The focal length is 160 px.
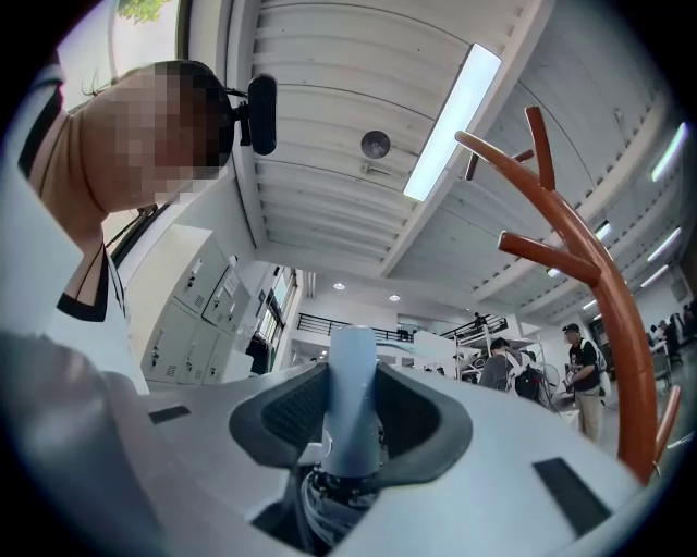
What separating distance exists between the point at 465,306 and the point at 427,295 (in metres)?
0.97

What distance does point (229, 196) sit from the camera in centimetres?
137.9

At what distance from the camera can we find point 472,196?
1.39 m

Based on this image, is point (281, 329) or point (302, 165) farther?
point (281, 329)

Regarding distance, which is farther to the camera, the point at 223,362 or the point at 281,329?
the point at 281,329

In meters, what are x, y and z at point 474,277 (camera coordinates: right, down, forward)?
(2.151, -0.083, 2.490)

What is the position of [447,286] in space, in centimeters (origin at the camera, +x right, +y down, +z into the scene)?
(175.3, 7.3, 276.5)

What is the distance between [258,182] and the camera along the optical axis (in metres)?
1.59

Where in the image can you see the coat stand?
(610, 293)

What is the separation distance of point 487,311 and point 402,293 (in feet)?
6.75

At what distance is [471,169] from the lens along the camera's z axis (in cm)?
28.8

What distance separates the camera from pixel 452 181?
1.15m

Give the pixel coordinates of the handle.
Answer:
[352,391]

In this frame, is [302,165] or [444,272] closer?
[302,165]

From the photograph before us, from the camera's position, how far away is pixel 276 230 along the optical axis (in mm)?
2247

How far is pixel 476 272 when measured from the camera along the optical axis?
2367 mm

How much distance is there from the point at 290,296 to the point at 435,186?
5.55 metres

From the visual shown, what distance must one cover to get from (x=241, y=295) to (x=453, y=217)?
93.56 inches

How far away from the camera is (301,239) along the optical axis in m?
2.37
